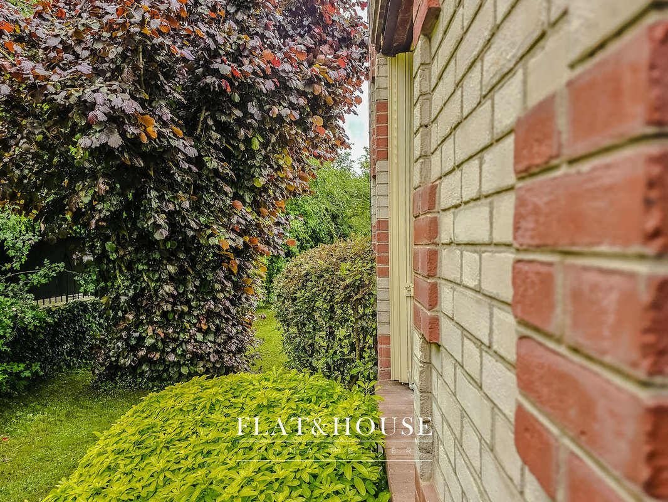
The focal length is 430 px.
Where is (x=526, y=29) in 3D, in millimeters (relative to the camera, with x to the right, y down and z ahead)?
(317, -365, 705)

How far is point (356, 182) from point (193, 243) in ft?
39.5

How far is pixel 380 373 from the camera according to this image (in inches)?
145

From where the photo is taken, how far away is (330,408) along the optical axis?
2.78m

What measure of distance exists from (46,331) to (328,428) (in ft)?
19.5

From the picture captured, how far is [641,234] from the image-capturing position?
14.6 inches

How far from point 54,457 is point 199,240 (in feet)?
9.22

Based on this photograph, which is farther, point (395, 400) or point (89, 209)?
point (89, 209)

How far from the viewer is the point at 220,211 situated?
4.82 m

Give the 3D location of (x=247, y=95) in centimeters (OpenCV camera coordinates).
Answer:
(-96, -173, 478)

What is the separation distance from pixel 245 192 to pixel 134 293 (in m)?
1.75

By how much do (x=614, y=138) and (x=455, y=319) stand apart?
3.00ft

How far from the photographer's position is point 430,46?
61.4 inches

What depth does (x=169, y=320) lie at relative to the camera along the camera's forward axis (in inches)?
196

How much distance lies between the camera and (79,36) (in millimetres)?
3777

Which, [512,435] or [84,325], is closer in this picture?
[512,435]

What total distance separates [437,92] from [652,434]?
1293 mm

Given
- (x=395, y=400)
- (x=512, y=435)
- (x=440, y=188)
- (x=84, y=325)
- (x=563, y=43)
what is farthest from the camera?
(x=84, y=325)

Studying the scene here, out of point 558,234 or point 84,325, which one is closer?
point 558,234

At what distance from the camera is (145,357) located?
5.04m

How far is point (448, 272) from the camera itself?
1.33 metres

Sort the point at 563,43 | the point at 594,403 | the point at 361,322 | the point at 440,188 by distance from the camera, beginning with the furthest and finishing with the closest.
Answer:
1. the point at 361,322
2. the point at 440,188
3. the point at 563,43
4. the point at 594,403

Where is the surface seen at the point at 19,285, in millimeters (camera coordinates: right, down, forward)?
(-4481, 486, 6078)
